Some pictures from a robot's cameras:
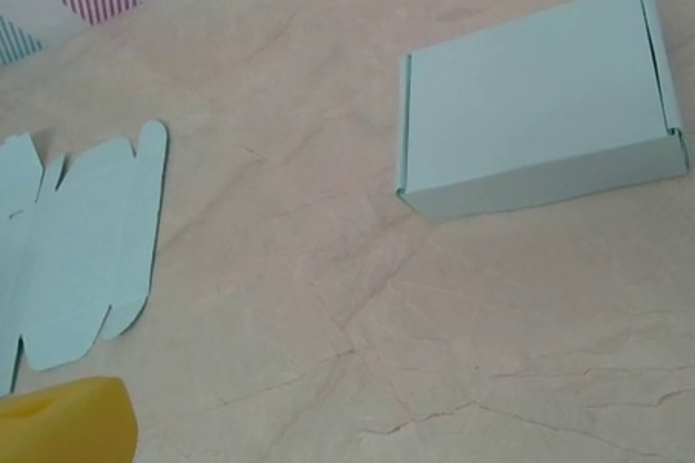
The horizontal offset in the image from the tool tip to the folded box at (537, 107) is 0.06 m to the right.
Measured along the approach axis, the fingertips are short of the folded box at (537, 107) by 0.24 m.
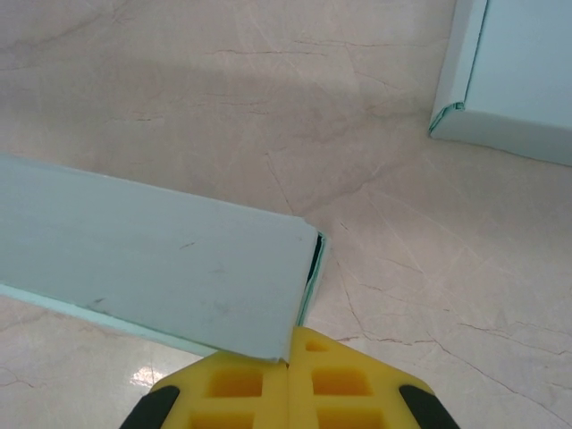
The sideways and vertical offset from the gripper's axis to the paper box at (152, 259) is 0.04 m to the left and 0.02 m up.
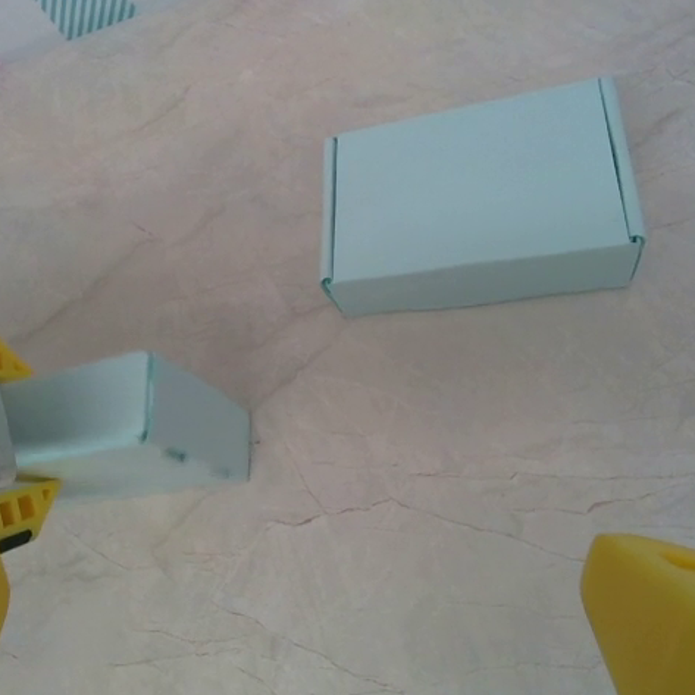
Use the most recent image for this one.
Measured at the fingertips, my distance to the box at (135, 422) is 0.16 m.
